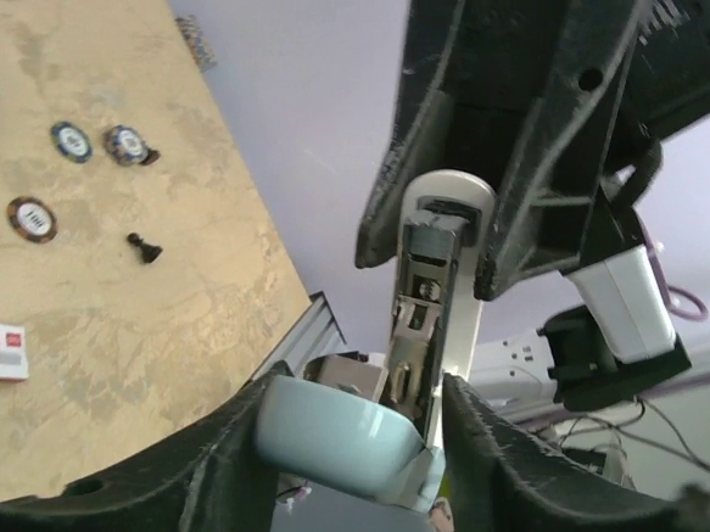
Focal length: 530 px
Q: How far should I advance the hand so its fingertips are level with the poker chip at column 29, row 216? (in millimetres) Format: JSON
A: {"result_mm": 248}
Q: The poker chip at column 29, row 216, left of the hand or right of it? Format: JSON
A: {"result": "left"}
